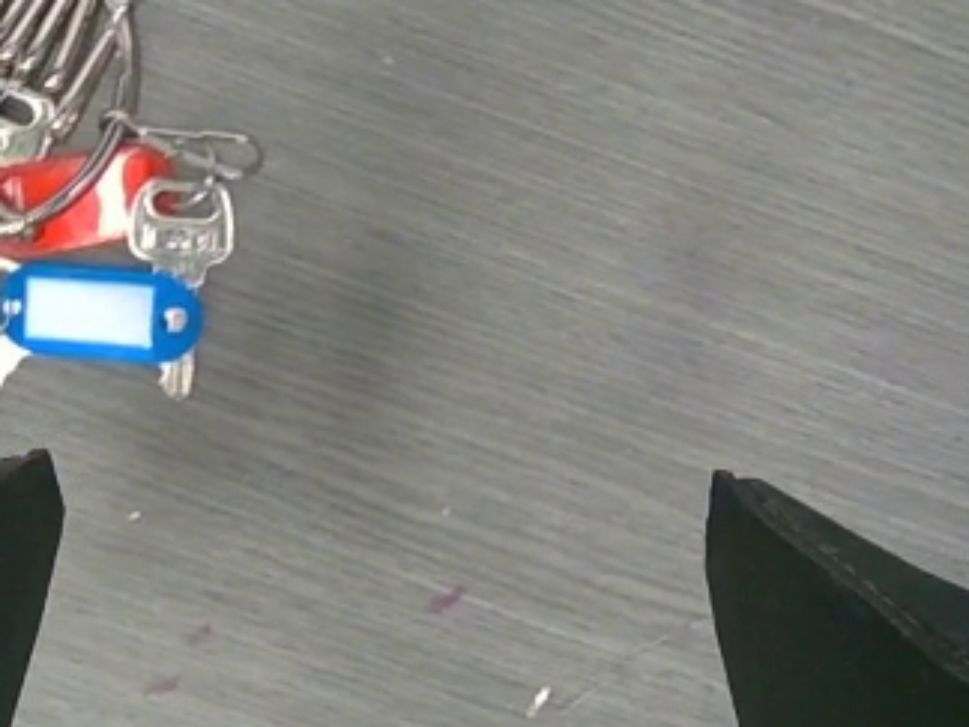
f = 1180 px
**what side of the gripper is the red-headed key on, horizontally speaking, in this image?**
Left.

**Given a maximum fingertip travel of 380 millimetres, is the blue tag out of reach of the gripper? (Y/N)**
N.

